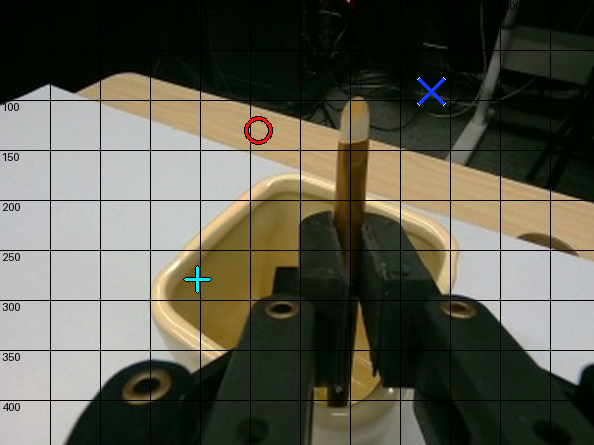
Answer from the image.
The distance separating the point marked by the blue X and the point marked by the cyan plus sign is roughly 1810mm.
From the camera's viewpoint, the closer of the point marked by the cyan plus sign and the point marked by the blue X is the point marked by the cyan plus sign.
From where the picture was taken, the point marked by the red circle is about 430mm away.
